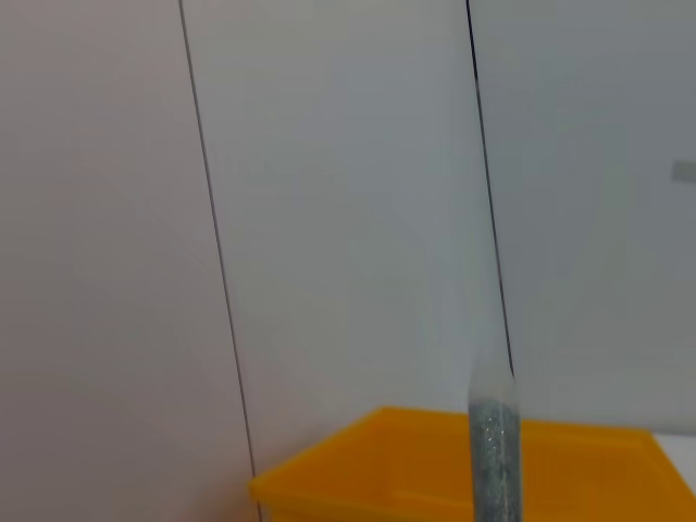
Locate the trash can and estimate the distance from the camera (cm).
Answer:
[435, 468], 45.2 cm

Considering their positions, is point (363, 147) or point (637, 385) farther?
point (637, 385)

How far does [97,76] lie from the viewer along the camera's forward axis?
0.368m

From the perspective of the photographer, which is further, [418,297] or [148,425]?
[418,297]

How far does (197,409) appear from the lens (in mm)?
407

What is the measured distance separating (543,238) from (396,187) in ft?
0.696

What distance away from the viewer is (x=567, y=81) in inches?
26.69

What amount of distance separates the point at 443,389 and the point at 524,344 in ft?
0.521

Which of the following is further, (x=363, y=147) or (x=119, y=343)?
(x=363, y=147)

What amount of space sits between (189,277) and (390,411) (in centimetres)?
17.1

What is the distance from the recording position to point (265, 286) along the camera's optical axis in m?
0.458

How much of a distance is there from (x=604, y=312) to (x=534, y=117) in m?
0.216

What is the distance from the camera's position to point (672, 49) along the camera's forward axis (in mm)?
621

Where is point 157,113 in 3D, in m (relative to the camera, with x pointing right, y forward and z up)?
(-0.110, 0.398, 0.090)

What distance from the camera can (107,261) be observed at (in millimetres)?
365

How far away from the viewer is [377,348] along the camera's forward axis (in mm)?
556

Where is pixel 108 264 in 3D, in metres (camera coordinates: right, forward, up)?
(-0.128, 0.366, 0.000)

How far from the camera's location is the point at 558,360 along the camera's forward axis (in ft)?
2.396
